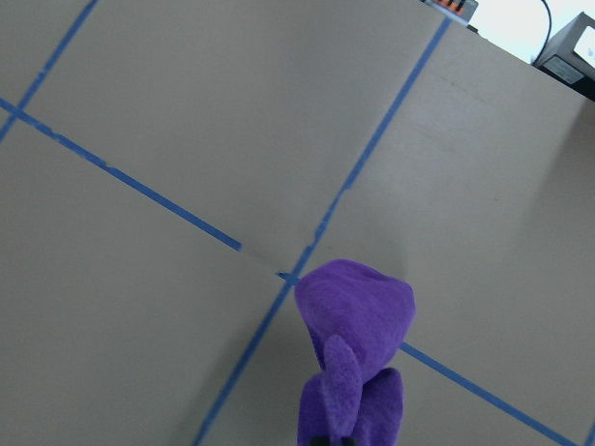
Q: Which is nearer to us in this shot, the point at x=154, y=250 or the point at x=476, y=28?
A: The point at x=154, y=250
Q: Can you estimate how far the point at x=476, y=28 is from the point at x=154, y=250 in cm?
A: 54cm
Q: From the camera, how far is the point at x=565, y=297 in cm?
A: 55cm
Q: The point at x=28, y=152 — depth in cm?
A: 54cm
